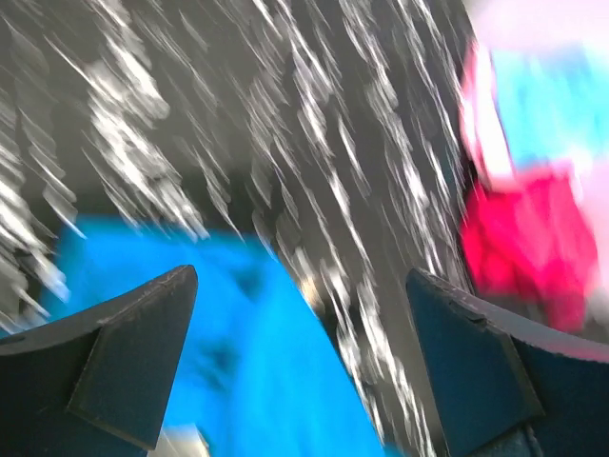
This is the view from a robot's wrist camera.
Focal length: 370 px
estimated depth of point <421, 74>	0.553 meters
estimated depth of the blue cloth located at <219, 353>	0.312 meters
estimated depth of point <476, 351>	0.093 meters
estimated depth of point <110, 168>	0.336 meters
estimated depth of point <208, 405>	0.313 meters
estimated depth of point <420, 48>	0.565 meters
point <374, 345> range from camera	0.423 meters
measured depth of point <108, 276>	0.305 meters
